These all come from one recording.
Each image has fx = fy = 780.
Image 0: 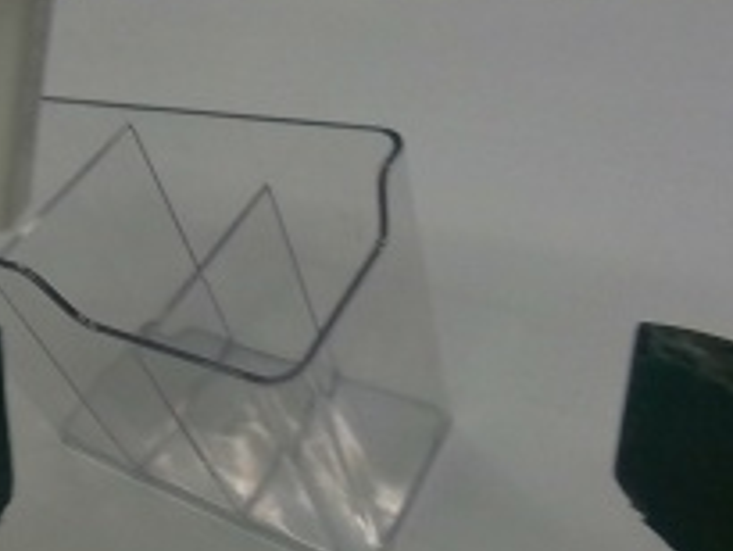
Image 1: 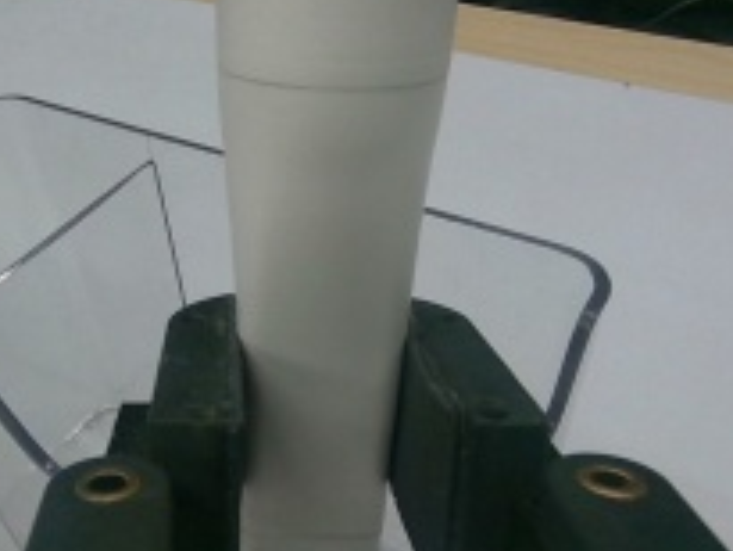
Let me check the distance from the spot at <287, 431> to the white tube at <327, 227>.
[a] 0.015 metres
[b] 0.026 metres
[b] 0.026 metres
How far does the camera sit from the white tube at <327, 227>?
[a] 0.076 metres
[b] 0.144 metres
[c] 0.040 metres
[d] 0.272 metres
[a] 0.076 metres
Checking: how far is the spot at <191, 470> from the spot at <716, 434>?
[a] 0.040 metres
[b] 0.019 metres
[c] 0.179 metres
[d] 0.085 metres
[c] 0.179 metres
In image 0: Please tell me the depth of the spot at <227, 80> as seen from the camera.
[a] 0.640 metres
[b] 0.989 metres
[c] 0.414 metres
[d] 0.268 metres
[c] 0.414 metres
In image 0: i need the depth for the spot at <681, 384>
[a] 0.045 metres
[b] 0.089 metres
[b] 0.089 metres
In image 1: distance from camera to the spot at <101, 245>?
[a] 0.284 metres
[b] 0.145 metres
[b] 0.145 metres
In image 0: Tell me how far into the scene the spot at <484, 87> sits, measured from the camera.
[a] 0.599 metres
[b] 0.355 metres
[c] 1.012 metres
[b] 0.355 metres
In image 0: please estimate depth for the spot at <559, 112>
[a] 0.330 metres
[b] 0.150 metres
[a] 0.330 metres
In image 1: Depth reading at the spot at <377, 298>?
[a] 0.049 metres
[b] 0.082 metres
[b] 0.082 metres
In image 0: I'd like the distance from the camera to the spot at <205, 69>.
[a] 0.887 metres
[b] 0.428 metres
[b] 0.428 metres
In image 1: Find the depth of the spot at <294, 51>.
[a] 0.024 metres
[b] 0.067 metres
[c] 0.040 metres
[b] 0.067 metres
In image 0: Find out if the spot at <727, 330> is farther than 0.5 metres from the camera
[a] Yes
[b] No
[b] No
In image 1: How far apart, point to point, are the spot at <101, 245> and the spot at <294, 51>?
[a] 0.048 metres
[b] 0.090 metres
[b] 0.090 metres
